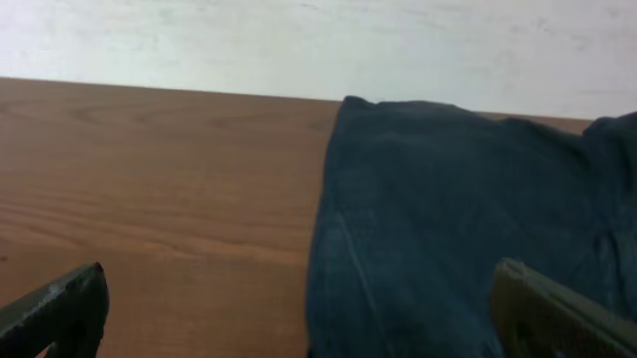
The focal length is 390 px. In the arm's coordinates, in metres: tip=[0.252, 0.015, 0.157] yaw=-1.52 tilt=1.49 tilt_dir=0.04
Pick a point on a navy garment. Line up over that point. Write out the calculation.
Navy garment: pixel (460, 189)
Where the gripper would land: below the picture
Error right in the picture ≈ 0.164 m
Error up in the picture ≈ 0.250 m
Picture right, in the arm's axes = (cos(yaw), sin(yaw)) = (cos(-1.52), sin(-1.52)) = (0.051, -0.999)
Picture up, in the arm's axes = (-sin(yaw), cos(yaw)) = (0.999, 0.051)
Move = error right × picture right + error up × picture up = 0.164 × (0.051, -0.999) + 0.250 × (0.999, 0.051) = (0.258, -0.151) m
Target = tip + move = (0.252, 0.015) + (0.258, -0.151) = (0.510, -0.136) m
Distance to move = √(0.258² + (-0.151)²) = 0.299 m
Lined up already (within 0.02 m)? 0.299 ≥ 0.02, so no
